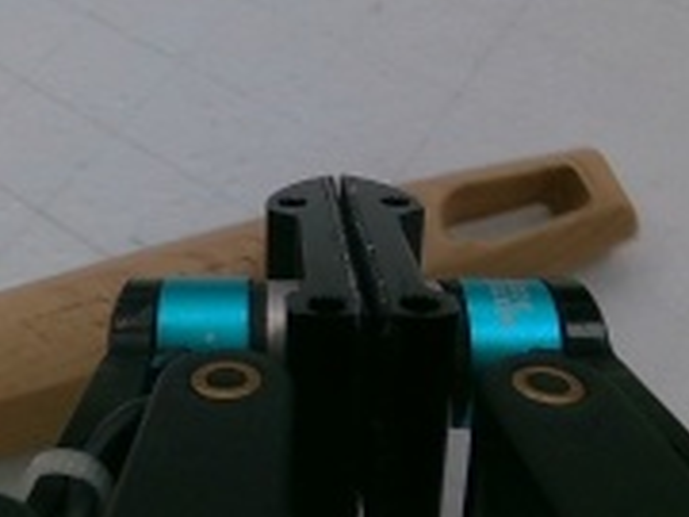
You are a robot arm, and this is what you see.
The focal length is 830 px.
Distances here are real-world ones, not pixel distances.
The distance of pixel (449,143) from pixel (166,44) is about fifty-seven millimetres.
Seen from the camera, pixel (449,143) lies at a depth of one hundred forty-two millimetres.
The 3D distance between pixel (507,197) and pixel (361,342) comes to fifty-eight millimetres.
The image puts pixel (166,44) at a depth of one hundred fifty-four millimetres.
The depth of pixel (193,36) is one hundred fifty-five millimetres.
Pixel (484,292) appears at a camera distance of eighty millimetres.
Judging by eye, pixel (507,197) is one hundred twenty-four millimetres from the camera.
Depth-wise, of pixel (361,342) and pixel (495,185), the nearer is pixel (361,342).
